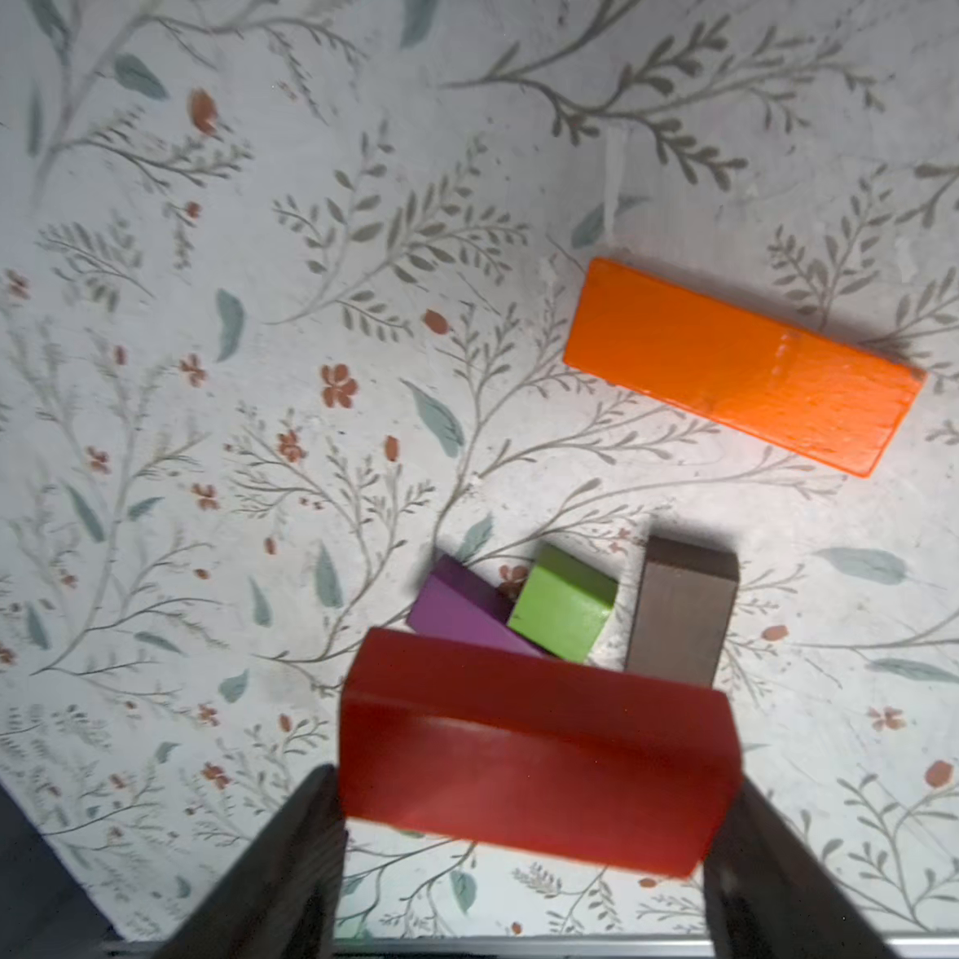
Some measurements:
| line length the green cube near (x=560, y=602) to the red block near (x=534, y=752) | 0.11 m |
| more distant of the red block near (x=534, y=752) / the long orange block near (x=745, y=362) | The long orange block |
| greater camera distance (the purple block near (x=462, y=615), the dark brown block near (x=680, y=611)) | The purple block |
